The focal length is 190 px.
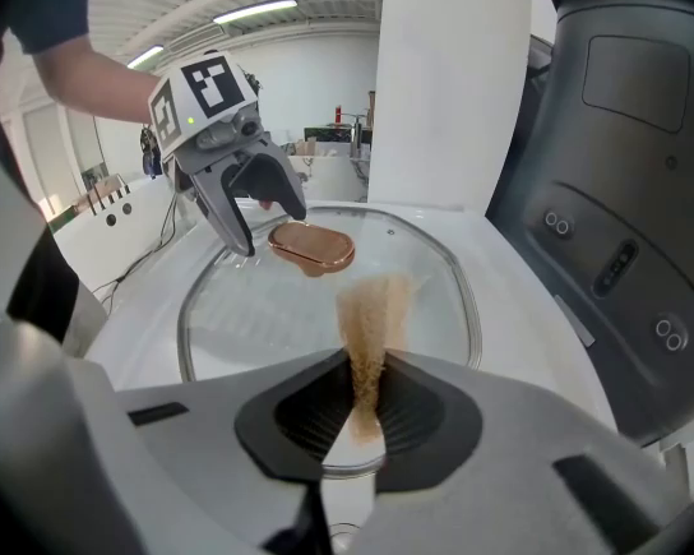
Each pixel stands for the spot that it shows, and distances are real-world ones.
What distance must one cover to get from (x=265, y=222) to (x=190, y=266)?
0.401ft

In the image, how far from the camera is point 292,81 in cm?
247.3

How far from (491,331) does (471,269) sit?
0.08 m

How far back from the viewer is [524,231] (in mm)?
269

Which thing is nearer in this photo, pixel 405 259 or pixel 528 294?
pixel 528 294

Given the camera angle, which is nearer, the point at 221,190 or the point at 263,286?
the point at 221,190

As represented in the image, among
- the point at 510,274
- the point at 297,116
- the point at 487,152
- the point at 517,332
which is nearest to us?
the point at 517,332

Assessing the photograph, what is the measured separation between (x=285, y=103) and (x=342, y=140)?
3.08 m

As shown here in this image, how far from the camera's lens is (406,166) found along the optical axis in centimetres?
28.4

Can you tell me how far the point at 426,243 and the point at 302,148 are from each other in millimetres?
735

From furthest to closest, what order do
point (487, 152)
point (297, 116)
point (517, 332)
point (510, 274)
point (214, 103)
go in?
point (297, 116)
point (487, 152)
point (510, 274)
point (517, 332)
point (214, 103)

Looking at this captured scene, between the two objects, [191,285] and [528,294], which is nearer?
[528,294]

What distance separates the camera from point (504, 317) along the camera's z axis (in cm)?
16.3

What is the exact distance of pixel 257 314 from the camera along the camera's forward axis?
21.3cm

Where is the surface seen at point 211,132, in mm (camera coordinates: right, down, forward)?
(-131, -129, 129)

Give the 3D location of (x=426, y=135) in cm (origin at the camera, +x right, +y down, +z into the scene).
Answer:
(12.7, -22.7, 24.2)

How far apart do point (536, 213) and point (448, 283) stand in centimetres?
25.3

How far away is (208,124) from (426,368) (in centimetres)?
23.3

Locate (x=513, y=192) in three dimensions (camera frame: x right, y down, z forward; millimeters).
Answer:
(345, -168, 287)

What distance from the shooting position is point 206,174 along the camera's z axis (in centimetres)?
14.4

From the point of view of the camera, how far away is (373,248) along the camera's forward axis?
285mm

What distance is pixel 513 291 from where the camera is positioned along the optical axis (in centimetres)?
18.0

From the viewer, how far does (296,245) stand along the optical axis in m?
0.14
